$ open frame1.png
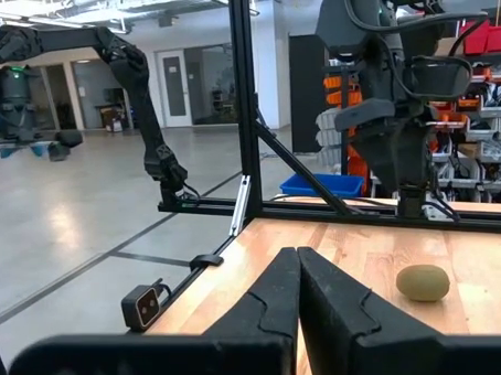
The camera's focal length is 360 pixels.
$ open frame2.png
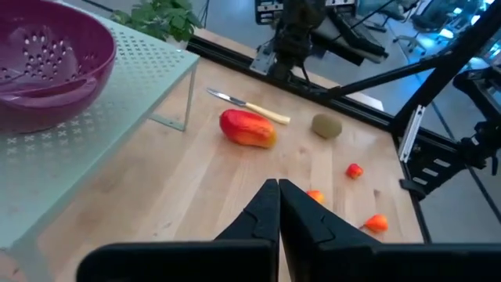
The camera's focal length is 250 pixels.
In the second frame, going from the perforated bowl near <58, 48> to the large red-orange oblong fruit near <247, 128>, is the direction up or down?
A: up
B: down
B
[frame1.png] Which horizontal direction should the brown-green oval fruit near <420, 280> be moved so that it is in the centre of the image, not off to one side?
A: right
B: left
B
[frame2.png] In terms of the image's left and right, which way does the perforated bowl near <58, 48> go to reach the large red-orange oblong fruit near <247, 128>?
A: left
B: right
B
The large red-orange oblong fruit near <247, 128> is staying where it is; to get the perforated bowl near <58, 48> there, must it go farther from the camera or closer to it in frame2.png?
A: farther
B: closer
A
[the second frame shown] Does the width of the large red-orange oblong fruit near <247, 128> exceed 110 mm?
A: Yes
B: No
B
